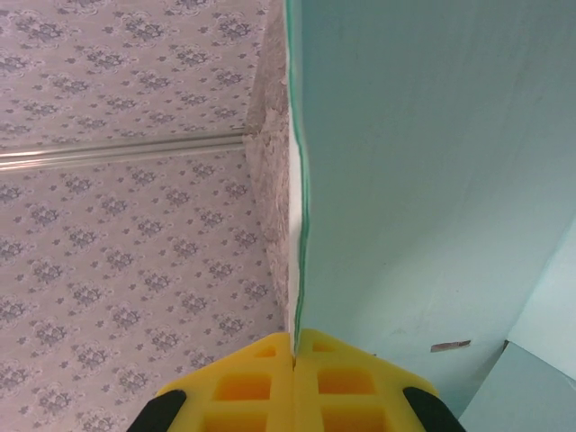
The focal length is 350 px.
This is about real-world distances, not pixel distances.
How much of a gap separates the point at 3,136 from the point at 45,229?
18.6 cm

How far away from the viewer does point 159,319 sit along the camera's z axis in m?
0.68

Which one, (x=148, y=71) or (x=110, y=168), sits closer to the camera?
(x=148, y=71)

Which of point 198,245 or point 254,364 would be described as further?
point 198,245

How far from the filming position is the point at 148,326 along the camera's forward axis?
676mm

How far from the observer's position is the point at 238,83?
0.66 m

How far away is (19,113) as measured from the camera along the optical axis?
600 millimetres

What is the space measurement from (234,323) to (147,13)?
552 mm

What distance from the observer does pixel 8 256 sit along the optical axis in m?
0.66

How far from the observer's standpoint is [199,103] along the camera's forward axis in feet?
2.26

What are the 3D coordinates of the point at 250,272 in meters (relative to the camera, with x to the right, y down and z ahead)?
(-0.082, 0.119, 0.748)

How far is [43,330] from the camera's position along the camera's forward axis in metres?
0.64

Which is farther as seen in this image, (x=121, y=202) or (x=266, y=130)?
(x=121, y=202)

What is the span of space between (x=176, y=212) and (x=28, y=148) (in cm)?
31.6

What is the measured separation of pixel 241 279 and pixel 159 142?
1.155ft

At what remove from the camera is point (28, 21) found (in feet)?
1.46

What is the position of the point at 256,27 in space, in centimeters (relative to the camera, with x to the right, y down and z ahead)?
(-5.1, -29.0, 53.5)

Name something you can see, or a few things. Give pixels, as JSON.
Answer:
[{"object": "aqua panel", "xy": [432, 179]}]
